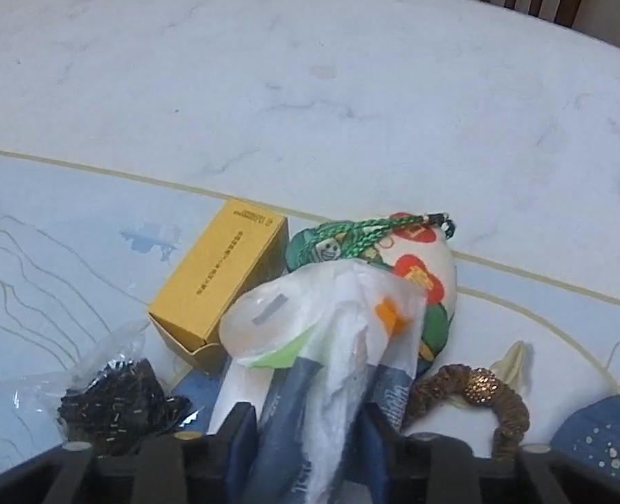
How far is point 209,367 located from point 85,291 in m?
0.087

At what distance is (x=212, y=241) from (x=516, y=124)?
0.225 metres

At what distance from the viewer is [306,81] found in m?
0.351

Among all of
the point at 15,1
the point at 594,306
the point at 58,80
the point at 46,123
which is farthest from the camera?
the point at 15,1

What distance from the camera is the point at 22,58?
1.329 ft

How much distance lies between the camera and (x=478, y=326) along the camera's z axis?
0.235 m

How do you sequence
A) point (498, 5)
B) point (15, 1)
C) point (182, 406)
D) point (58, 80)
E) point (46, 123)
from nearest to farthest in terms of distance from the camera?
point (182, 406)
point (46, 123)
point (58, 80)
point (15, 1)
point (498, 5)

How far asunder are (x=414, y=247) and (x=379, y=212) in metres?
0.069

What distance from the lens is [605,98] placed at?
34.9 cm

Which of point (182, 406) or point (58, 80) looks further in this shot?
point (58, 80)

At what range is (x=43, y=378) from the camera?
22.2 cm

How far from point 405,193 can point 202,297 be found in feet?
0.442

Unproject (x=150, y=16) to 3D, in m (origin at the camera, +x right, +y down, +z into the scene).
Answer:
(-0.147, -0.222, 0.425)

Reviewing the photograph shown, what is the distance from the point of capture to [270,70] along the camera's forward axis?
0.360m

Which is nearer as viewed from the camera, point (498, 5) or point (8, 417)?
point (8, 417)

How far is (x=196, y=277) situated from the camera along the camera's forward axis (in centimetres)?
21.6

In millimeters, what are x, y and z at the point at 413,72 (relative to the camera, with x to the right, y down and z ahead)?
(76, -133, 356)

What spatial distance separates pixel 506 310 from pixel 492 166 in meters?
0.102

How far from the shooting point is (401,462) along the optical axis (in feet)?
0.291

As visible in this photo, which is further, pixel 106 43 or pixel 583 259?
pixel 106 43

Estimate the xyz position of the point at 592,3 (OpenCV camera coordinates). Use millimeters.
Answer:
(632, -578, 929)

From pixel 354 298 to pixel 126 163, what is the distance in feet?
0.758

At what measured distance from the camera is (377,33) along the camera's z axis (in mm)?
389
